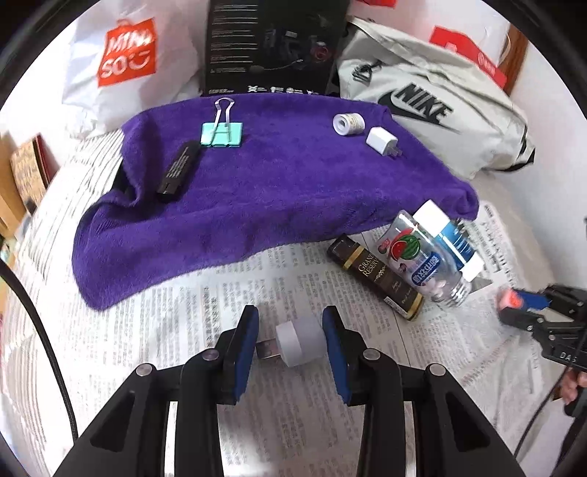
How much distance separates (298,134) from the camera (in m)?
0.239

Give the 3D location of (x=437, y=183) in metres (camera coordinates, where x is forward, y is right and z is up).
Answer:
(0.213, 0.172, 0.083)

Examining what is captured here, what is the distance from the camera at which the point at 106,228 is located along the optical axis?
10.0 centimetres

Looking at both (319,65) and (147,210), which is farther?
(319,65)

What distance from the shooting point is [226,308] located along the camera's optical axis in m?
0.128

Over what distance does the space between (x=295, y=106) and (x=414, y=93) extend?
0.647ft

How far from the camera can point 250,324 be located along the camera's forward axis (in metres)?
0.101

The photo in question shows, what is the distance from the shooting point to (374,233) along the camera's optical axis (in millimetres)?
176

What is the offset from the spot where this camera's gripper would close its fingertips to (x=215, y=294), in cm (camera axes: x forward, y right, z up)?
(0.0, -4.6, 1.0)

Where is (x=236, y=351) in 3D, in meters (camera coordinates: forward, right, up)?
(0.080, -0.021, -0.038)

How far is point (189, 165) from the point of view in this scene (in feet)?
0.564

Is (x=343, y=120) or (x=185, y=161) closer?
(x=185, y=161)

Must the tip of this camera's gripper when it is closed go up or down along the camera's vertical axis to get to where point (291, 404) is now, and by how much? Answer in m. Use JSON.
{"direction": "down", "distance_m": 0.045}

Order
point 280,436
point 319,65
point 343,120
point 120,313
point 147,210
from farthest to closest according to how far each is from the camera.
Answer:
point 319,65, point 343,120, point 147,210, point 120,313, point 280,436

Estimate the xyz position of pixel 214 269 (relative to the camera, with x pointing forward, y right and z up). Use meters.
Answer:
(0.139, -0.049, -0.010)

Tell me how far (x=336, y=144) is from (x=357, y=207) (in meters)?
0.136

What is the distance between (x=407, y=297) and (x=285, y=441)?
118 mm

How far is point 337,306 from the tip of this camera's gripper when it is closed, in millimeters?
32

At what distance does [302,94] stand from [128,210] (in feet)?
0.841

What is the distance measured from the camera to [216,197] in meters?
0.166

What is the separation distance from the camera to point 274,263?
14.9cm

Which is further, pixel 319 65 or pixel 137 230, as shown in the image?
pixel 319 65

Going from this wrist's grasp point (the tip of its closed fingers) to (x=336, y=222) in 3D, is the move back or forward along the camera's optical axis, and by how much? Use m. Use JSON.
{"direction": "forward", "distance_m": 0.020}

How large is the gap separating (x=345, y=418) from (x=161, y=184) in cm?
20.8

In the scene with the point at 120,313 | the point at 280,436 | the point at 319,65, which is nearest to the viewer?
the point at 280,436

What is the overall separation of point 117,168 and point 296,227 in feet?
0.496

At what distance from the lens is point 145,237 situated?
0.106m
